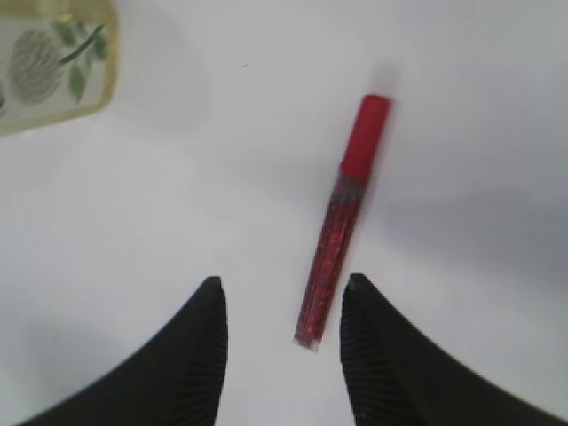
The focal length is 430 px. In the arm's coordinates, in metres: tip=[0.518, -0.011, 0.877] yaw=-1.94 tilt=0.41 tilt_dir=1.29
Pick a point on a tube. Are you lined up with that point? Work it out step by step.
Tube: at (342, 223)
Spot straight below the gripper: (348, 184)
Error right in the image ≈ -0.002 m
Error up in the image ≈ -0.018 m
Image right, in the arm's axes = (cos(yaw), sin(yaw)) = (cos(-1.94), sin(-1.94)) = (-0.361, -0.933)
Image up, in the arm's axes = (-sin(yaw), cos(yaw)) = (0.933, -0.361)
Move = error right × image right + error up × image up = -0.002 × (-0.361, -0.933) + (-0.018) × (0.933, -0.361) = (-0.016, 0.008) m
New position = tip + move = (0.518, -0.011) + (-0.016, 0.008) = (0.502, -0.003) m
Length of the move = √((-0.016)² + 0.008²) = 0.018 m
Lined up (within 0.02 m)? 0.018 < 0.02, so yes
